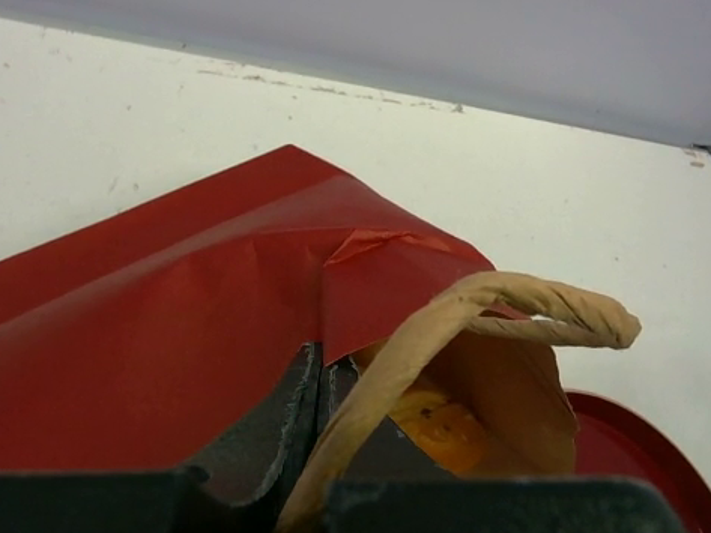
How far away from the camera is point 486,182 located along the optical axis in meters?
0.610

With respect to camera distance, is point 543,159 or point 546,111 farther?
point 546,111

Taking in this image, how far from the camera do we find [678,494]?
20.40 inches

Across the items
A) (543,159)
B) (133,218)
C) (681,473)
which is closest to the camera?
(133,218)

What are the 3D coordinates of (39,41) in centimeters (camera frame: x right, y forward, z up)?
(-25.8, 47.5, 18.4)

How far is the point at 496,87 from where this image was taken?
0.688 metres

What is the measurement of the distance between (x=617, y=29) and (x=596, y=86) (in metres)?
0.091

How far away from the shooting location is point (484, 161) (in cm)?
62.4

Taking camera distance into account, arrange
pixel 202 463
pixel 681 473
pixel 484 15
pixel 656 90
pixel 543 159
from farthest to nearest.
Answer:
pixel 656 90 > pixel 543 159 > pixel 484 15 > pixel 681 473 > pixel 202 463

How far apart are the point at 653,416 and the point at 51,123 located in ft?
1.911

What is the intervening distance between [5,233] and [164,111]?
0.536 ft

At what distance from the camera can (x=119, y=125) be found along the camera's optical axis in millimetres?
467

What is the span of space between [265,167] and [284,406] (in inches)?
15.96

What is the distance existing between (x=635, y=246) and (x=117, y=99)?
0.557 m

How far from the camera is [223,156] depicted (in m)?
0.492

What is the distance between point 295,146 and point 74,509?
509mm

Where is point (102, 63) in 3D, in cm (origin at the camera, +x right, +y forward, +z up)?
(-21.1, 48.8, 17.0)

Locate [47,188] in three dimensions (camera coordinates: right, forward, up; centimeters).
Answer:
(-22.1, 42.0, 5.6)

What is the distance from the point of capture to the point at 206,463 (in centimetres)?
8.0

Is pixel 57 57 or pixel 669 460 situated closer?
pixel 57 57

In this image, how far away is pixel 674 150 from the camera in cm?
80.0

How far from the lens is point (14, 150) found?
1.387 feet

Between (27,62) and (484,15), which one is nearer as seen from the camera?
(27,62)
